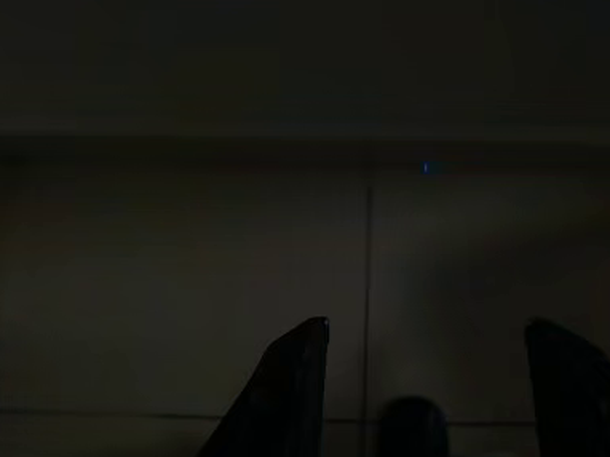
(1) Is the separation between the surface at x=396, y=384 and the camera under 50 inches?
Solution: Yes
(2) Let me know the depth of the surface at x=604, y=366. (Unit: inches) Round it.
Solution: 3 inches
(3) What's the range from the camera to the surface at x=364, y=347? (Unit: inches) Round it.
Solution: 25 inches
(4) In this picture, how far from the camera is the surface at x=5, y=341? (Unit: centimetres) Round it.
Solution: 69 centimetres
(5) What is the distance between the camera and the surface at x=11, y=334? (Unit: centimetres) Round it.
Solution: 69 centimetres
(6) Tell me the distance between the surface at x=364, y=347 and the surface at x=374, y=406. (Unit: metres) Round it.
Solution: 0.06 metres
